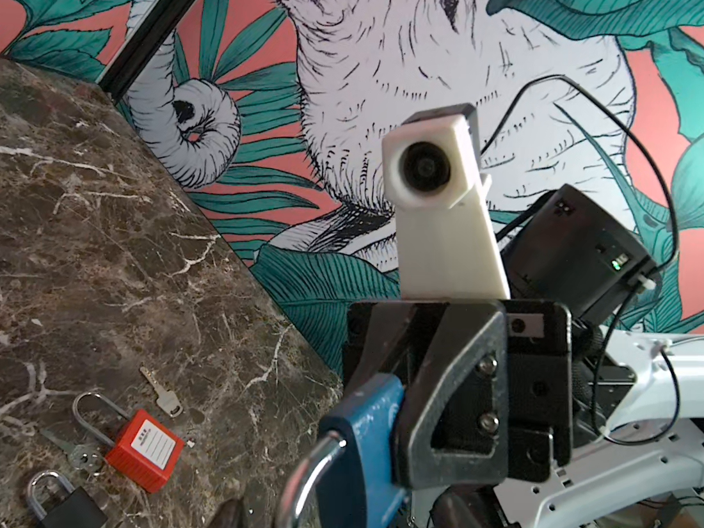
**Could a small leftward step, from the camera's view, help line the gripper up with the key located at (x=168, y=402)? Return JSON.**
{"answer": "yes"}

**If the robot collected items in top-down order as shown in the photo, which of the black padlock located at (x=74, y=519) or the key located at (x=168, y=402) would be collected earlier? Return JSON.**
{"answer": "the key"}

